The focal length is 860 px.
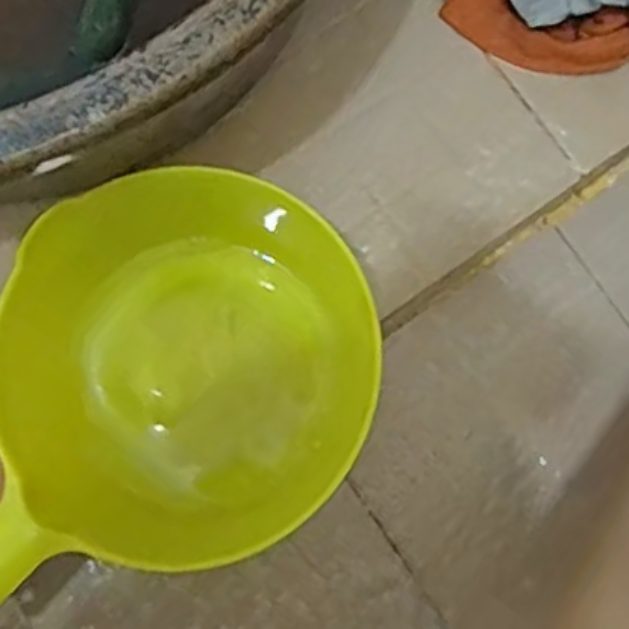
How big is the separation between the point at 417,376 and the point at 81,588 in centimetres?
23.6

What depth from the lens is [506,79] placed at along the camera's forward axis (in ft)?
1.55

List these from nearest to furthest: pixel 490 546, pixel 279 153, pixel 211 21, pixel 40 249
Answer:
pixel 211 21 < pixel 40 249 < pixel 279 153 < pixel 490 546

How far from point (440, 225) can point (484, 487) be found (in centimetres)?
17.1

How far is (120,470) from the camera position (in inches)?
15.12

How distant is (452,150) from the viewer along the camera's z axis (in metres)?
0.47

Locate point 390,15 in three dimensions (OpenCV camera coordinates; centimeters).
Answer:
(4.3, -16.9, 47.3)

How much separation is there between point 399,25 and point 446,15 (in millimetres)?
27

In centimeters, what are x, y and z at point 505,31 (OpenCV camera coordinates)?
(10.6, -15.8, 46.5)

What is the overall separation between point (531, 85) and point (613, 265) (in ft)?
0.45

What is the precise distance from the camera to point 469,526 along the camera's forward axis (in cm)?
52.5

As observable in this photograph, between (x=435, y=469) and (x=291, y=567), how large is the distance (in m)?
0.10

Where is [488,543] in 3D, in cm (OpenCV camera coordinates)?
(10.5, 13.6, 52.2)

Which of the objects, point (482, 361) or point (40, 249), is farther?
point (482, 361)

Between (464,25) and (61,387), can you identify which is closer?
(61,387)

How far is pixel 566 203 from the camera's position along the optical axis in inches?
21.55

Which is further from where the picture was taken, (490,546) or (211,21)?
(490,546)

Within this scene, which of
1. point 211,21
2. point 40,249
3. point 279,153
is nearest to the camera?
point 211,21

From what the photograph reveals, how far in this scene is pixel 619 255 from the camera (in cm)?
54.3

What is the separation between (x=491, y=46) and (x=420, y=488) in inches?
10.45

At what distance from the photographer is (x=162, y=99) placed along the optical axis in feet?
0.90

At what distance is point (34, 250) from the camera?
34.6 centimetres

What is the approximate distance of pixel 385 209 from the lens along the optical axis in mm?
460
